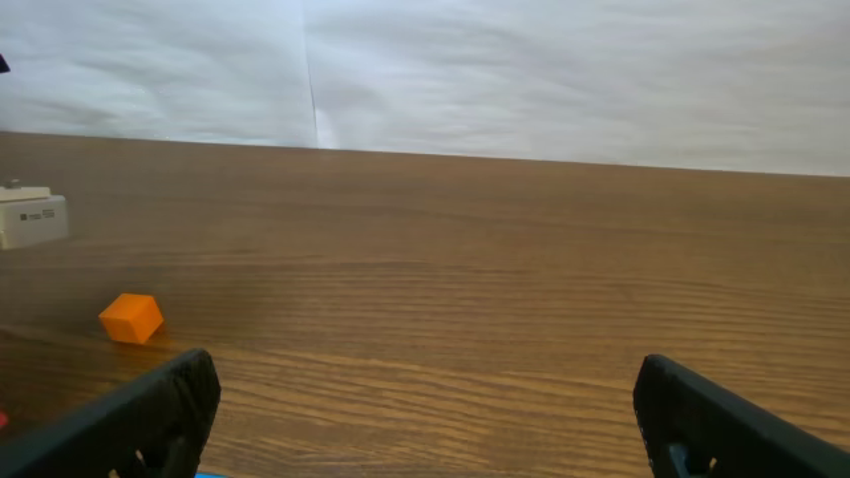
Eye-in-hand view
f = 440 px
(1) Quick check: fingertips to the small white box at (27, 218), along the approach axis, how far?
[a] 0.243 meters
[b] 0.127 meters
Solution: b
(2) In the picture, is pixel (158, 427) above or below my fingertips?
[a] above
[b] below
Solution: b
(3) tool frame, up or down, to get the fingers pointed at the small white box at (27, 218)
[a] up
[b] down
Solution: b
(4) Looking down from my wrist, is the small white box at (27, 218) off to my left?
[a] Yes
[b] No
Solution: a
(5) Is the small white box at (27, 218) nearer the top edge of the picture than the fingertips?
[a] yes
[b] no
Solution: a
